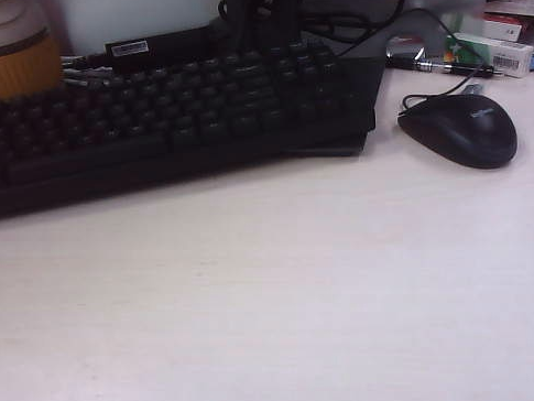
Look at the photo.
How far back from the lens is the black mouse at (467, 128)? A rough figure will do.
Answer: The black mouse at (467, 128) sits about 15 inches away.
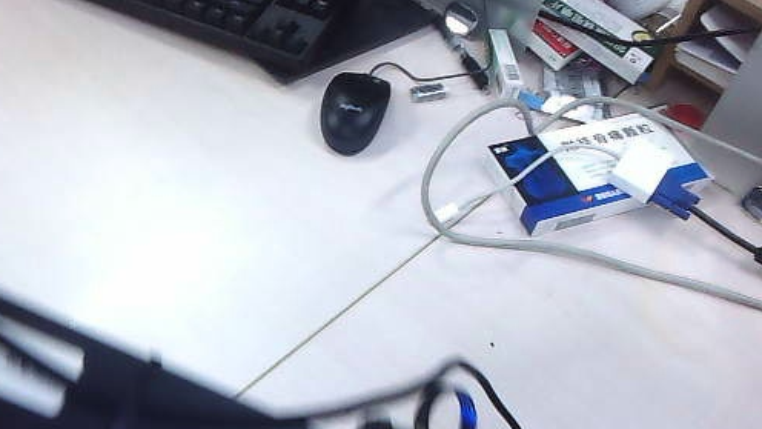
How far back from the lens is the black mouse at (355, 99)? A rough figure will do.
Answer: The black mouse at (355, 99) sits about 26 inches away.
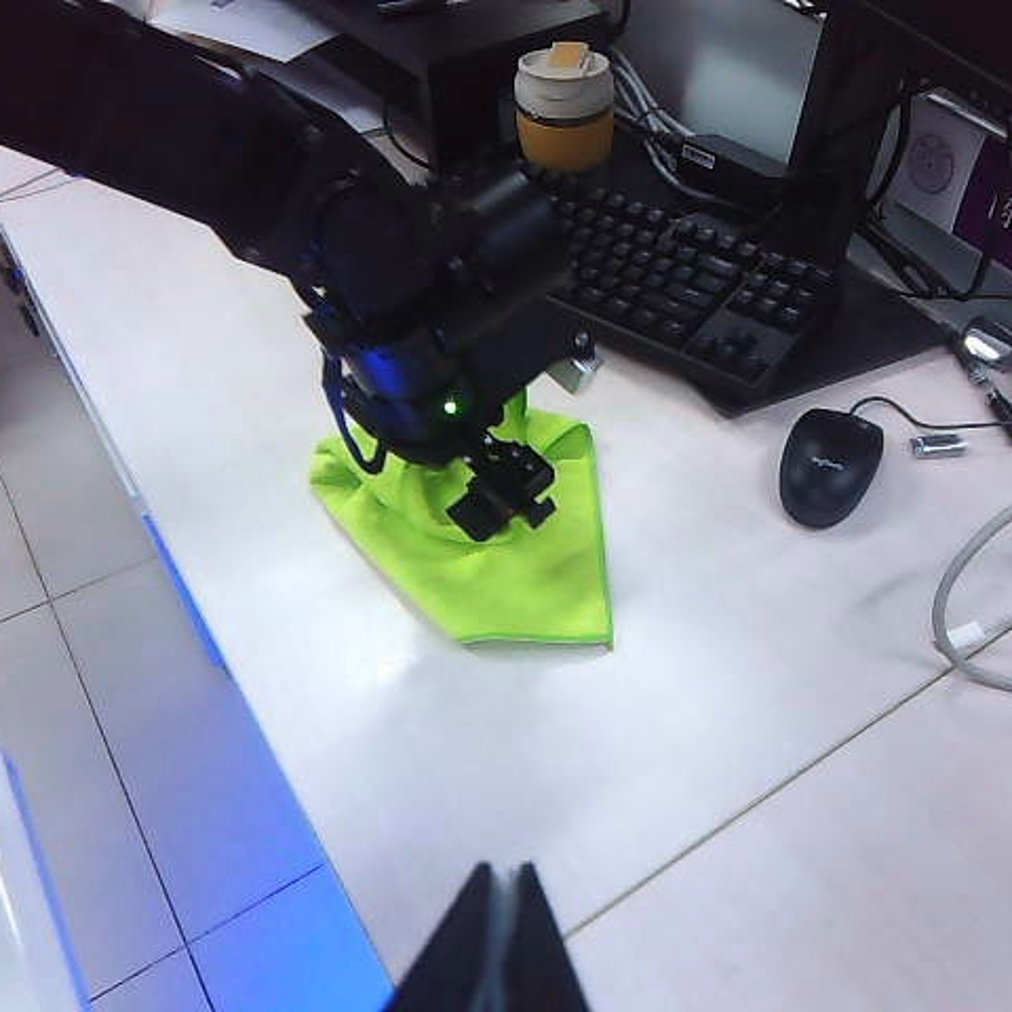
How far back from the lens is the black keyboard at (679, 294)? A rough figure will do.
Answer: The black keyboard at (679, 294) sits about 28 inches away.
